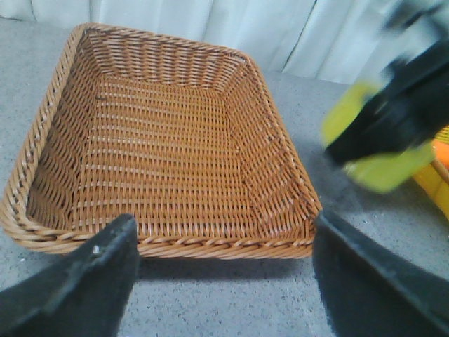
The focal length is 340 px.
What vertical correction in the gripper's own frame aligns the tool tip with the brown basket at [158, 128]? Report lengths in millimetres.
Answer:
down by 43 millimetres
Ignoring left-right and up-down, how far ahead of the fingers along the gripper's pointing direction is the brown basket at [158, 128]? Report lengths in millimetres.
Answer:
300 millimetres
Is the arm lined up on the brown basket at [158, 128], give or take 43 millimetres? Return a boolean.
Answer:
false
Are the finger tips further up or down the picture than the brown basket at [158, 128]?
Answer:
down
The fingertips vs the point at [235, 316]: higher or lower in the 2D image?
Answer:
higher
